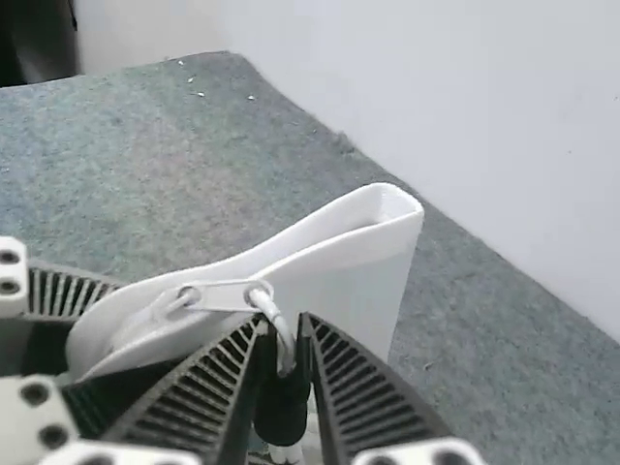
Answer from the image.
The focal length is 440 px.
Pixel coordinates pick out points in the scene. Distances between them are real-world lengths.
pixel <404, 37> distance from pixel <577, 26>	17 cm.
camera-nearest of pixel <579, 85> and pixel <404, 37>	Pixel <579, 85>.
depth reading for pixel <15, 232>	37 cm.
